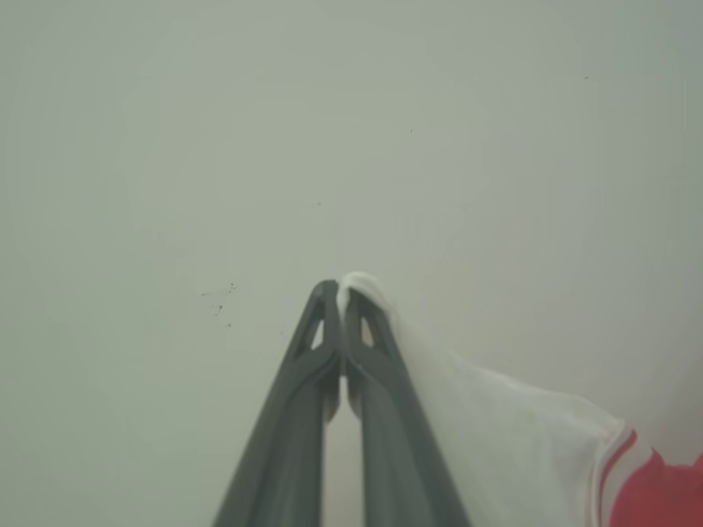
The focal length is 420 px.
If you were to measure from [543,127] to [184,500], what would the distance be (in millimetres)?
391

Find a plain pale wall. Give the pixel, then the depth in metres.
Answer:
[71, 136], 0.325 metres

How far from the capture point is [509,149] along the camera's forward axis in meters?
0.331

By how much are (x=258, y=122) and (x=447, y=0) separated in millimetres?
182

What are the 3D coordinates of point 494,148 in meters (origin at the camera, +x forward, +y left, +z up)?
(0.332, -0.114, 0.092)

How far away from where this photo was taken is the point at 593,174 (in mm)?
328

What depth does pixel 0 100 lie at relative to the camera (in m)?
0.326

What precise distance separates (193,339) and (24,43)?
272mm

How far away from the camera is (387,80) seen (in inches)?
12.39

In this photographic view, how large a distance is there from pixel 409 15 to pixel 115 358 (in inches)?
13.78

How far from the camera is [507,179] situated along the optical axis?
1.086 feet

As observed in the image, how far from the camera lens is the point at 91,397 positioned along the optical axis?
0.314 metres

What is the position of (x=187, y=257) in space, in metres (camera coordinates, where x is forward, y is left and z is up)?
(0.318, 0.122, 0.005)

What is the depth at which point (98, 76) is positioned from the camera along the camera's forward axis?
328 mm

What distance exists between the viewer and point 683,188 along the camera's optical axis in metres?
0.315
